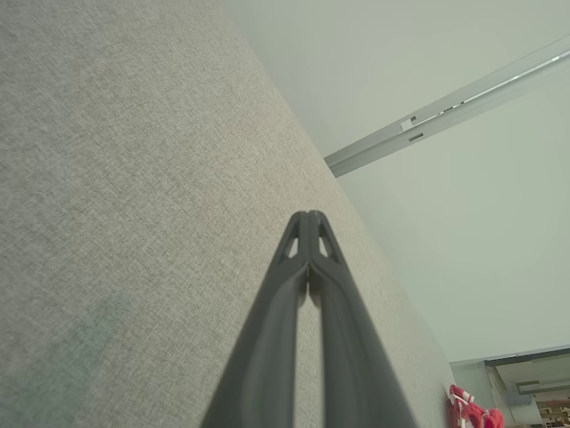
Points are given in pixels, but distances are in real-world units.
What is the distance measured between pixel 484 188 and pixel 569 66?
30.4cm

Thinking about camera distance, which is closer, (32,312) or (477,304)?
(32,312)

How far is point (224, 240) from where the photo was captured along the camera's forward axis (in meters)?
0.208

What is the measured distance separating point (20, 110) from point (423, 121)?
70.8cm

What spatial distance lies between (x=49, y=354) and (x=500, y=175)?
2.811ft

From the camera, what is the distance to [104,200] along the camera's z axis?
0.503 feet

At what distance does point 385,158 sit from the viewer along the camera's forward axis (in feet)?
2.426

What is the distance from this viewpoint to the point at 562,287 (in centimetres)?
81.4

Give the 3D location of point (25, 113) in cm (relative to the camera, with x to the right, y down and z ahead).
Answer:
(-12.3, -4.7, 13.6)

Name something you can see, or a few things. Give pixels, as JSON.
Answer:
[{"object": "garment", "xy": [474, 409]}]

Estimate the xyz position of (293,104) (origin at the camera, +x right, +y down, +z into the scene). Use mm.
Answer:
(23, -269, 705)

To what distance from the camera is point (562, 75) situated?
1.732ft

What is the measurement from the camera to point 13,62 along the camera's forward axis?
138mm

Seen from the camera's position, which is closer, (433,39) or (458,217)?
(433,39)

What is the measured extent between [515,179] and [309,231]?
2.683 ft

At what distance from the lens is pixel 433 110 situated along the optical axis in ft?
2.082

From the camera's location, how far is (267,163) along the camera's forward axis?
0.288m

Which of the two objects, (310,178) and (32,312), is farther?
(310,178)
